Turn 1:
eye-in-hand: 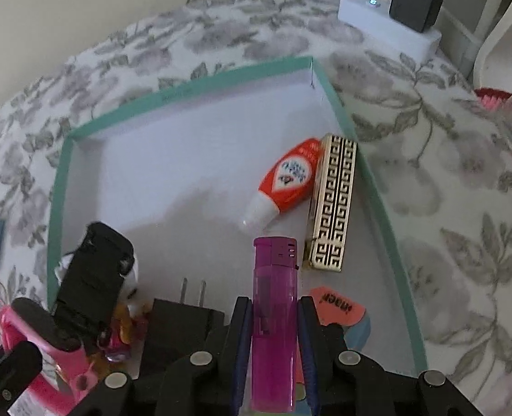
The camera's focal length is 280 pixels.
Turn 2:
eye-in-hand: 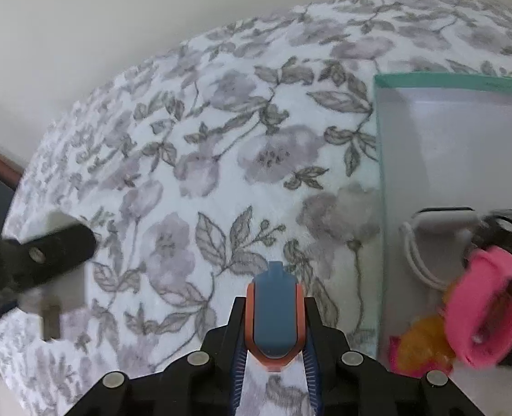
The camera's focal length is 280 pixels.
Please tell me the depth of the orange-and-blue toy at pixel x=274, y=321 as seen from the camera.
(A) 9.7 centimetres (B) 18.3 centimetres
A
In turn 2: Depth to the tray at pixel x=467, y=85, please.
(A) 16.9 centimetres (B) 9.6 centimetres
A
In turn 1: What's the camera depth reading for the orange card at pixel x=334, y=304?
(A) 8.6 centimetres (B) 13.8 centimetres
B
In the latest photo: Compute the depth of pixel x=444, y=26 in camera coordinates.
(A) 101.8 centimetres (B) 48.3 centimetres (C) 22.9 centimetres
C
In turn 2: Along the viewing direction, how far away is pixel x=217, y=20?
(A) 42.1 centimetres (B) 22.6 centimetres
A
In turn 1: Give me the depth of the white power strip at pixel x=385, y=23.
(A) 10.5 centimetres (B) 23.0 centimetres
B
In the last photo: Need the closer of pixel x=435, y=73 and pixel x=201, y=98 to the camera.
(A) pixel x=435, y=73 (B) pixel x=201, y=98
A
